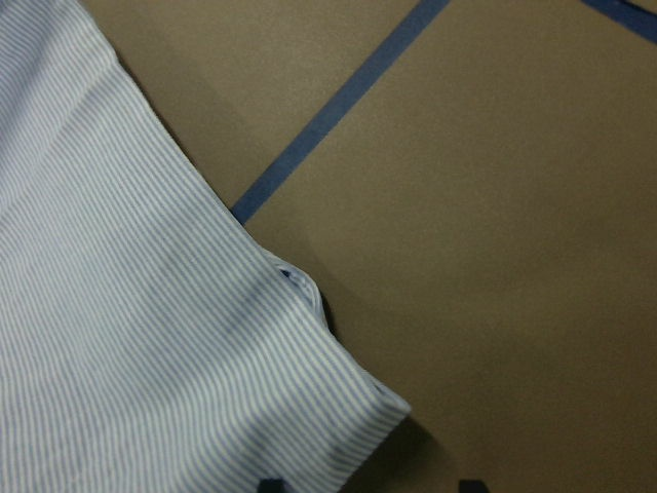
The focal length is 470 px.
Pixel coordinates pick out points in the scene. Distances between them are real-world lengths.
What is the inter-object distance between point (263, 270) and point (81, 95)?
0.126 m

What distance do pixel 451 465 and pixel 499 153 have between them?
111mm

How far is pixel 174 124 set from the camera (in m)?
0.220

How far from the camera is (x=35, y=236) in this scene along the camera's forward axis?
0.740 ft

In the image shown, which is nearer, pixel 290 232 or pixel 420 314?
pixel 420 314

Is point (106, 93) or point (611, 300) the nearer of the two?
point (611, 300)

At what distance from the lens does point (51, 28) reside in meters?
0.239

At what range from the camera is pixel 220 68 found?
218 millimetres

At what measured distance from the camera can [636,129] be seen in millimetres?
163

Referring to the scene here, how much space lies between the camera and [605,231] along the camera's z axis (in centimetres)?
16.0

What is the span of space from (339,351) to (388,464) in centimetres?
4.4

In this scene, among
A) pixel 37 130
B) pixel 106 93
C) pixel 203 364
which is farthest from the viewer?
pixel 37 130

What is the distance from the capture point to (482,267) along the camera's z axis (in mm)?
169

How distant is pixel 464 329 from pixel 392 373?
3.0 centimetres

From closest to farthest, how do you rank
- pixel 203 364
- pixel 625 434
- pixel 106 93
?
pixel 625 434 < pixel 203 364 < pixel 106 93

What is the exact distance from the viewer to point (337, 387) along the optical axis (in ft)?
0.506

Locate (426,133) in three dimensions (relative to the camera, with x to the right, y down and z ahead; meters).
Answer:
(0.038, -0.043, 0.184)

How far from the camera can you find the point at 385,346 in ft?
0.568

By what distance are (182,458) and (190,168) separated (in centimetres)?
10.9

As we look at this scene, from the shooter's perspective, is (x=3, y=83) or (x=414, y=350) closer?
(x=414, y=350)

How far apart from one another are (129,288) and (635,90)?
20.5 centimetres

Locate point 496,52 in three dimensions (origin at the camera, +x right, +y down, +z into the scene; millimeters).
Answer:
(64, -74, 182)

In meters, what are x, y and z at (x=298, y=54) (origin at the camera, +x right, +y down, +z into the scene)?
(-0.014, -0.083, 0.208)
